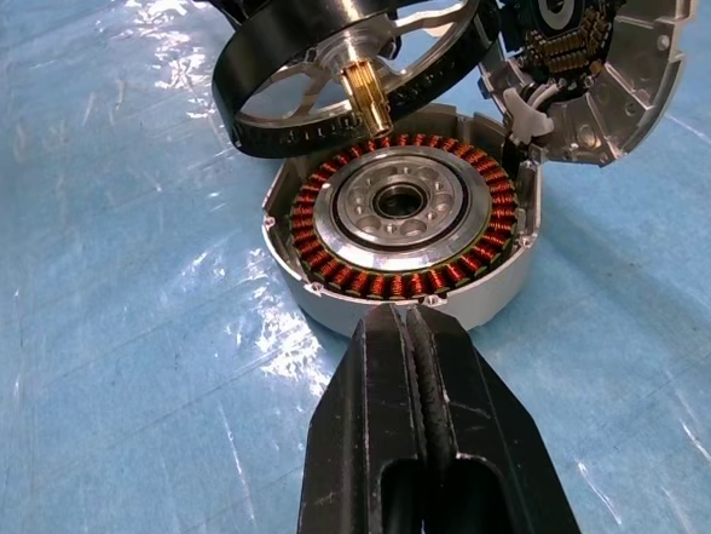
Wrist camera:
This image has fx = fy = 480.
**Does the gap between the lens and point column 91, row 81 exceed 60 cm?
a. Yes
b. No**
b. No

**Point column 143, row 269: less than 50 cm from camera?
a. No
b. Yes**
b. Yes

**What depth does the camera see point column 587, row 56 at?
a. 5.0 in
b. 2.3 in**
a. 5.0 in

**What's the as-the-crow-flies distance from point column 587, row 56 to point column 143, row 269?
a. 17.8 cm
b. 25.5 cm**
a. 17.8 cm

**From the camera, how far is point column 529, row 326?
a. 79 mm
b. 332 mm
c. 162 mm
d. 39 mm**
c. 162 mm

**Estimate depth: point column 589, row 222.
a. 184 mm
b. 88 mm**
a. 184 mm

